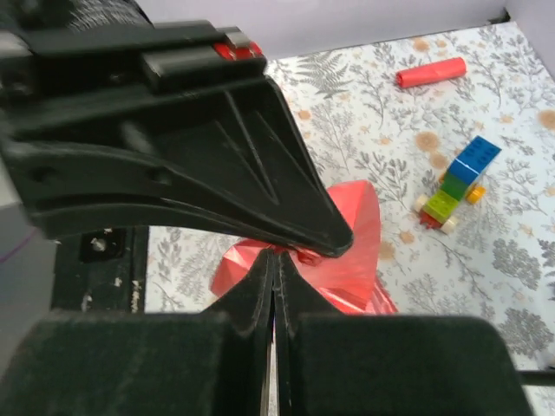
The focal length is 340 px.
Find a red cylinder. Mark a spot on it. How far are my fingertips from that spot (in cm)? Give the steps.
Where the fingertips would meet: pixel (274, 255), depth ≈ 14.9 cm
Red cylinder: pixel (452, 68), depth ≈ 58.9 cm
Ahead = object depth − fingertip depth = 58.9 − 14.9 = 44.0 cm
Right of the fingertips ≈ 30.6 cm
Down from the fingertips ≈ -26.9 cm
Total distance = √(ahead² + right² + down²) = √(44.0² + 30.6² + (-26.9)²) = 60.0 cm
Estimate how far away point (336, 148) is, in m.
0.56
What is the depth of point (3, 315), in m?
0.50
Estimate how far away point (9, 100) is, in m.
0.10
